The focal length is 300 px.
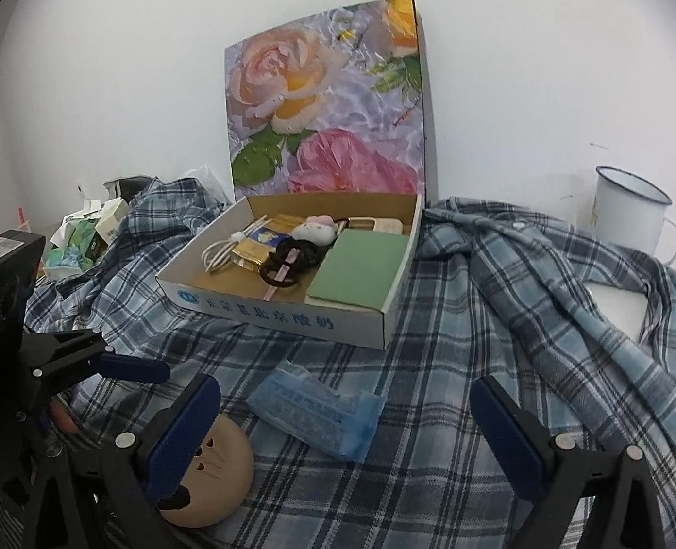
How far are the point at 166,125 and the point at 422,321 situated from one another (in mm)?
599

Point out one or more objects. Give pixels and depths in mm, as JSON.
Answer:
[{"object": "cardboard box", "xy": [291, 316], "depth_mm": 213}]

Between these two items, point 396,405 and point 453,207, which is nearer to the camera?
point 396,405

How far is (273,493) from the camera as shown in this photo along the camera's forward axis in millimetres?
129

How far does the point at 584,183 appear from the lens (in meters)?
0.293

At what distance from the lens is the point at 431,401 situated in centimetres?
16.2

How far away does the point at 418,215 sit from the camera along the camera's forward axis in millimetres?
272

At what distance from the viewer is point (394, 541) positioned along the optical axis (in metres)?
0.098

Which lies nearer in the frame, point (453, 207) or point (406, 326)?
point (406, 326)

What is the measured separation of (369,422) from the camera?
13.9cm

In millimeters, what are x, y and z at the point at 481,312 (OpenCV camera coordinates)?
(106, 27, 201)

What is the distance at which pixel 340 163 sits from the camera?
1.157 ft

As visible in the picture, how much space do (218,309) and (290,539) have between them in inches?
7.65

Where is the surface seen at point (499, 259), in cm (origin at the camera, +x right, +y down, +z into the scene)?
(13.2, -1.3, 21.9)

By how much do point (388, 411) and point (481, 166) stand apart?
1.107 feet

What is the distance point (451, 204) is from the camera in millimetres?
330

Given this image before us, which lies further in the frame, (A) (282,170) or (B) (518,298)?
(A) (282,170)

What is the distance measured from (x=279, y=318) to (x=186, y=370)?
0.093 metres
